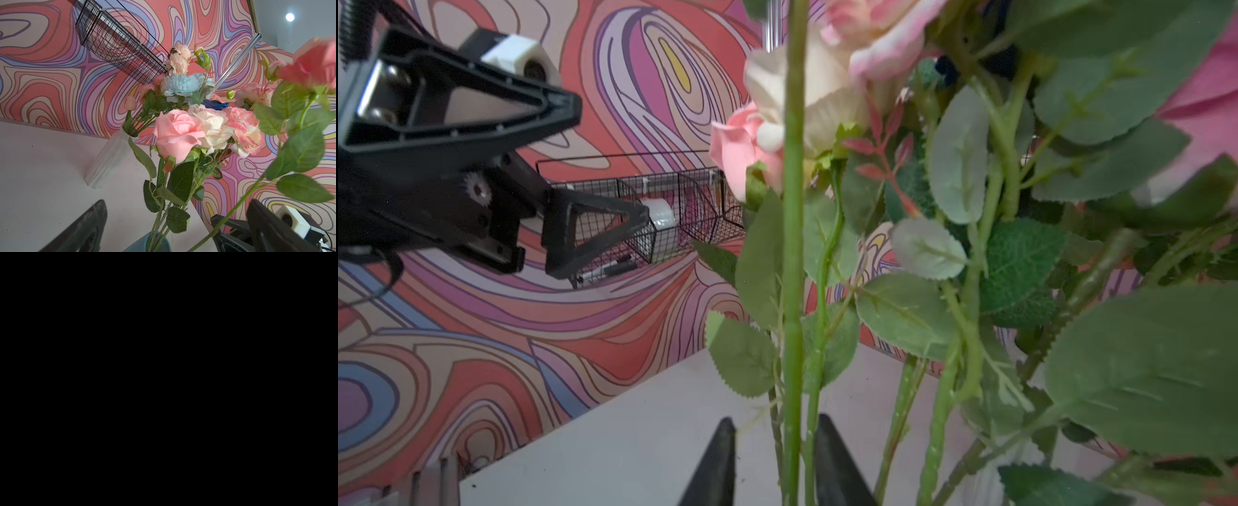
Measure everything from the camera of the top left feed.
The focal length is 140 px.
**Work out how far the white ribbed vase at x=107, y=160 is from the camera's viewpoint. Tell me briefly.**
That's 18.7 in.

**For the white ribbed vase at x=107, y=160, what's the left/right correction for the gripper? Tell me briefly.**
Probably 8.9 in left.

